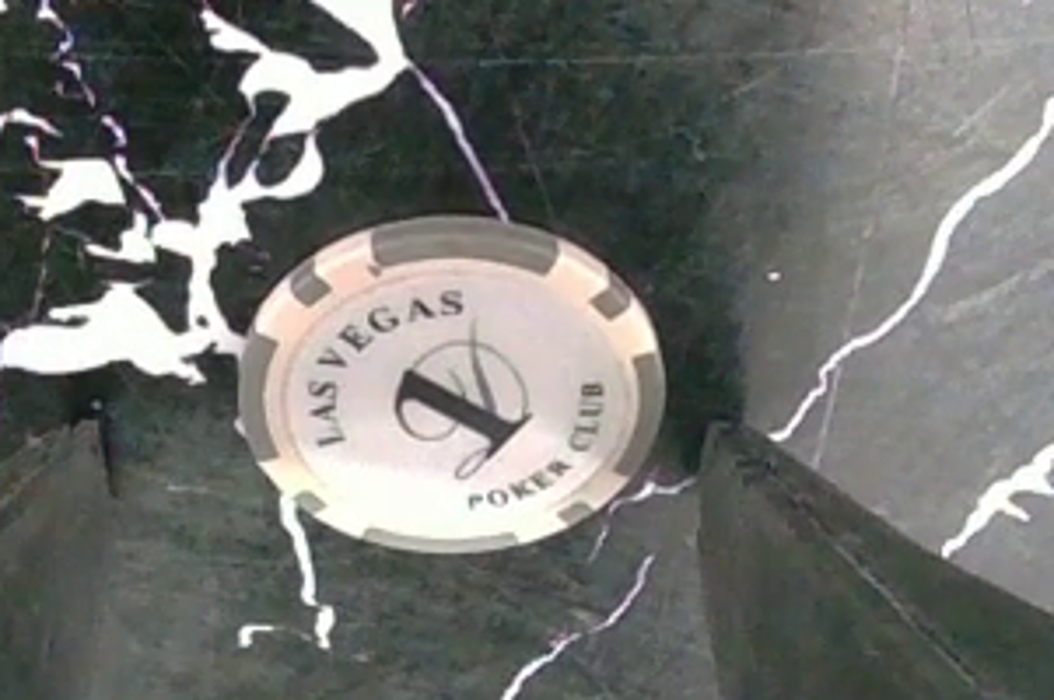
To grasp the white poker chip at column 453, row 362, the gripper must open about 40 mm.
By my estimate, the white poker chip at column 453, row 362 is 140 mm from the camera.
